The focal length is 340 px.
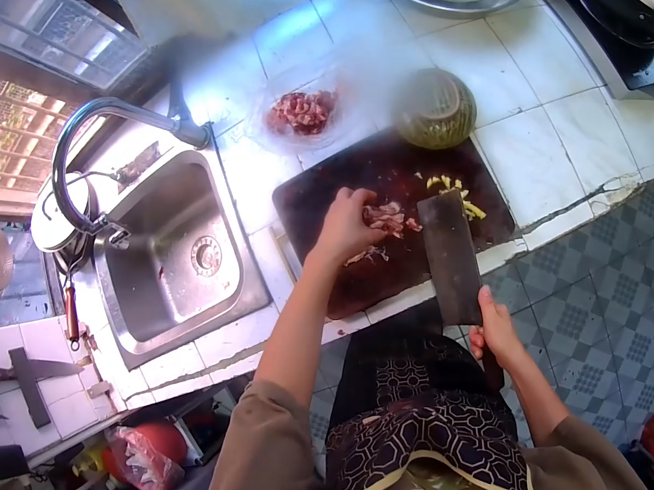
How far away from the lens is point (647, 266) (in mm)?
973

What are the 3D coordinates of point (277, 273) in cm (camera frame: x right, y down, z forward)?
(-9.2, 5.0, 61.2)

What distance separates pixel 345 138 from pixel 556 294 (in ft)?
3.59

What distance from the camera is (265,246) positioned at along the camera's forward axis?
24.46 inches

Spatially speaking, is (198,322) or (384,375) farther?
(198,322)

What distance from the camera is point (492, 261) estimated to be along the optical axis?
1.699 feet

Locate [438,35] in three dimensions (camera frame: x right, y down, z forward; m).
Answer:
(0.195, -0.418, 0.543)

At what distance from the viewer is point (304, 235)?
0.58 m

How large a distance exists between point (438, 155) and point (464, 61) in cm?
21.3

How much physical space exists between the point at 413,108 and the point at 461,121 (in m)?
0.08

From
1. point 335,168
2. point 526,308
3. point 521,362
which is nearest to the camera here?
point 521,362

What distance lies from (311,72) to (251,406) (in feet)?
1.90

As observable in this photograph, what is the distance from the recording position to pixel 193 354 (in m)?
0.67

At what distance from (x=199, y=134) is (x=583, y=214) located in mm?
744

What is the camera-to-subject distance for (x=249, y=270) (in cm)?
63.3

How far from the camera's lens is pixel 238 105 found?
65.7 centimetres

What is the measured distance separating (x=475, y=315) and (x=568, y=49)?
0.57m

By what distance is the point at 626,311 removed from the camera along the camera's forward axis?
3.296ft

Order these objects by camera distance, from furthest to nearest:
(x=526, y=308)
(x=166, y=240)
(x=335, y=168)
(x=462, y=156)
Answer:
(x=526, y=308)
(x=166, y=240)
(x=335, y=168)
(x=462, y=156)

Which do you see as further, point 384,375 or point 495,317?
point 384,375

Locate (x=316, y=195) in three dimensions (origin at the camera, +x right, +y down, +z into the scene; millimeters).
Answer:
(-19, -84, 572)

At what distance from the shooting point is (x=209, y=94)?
671 mm
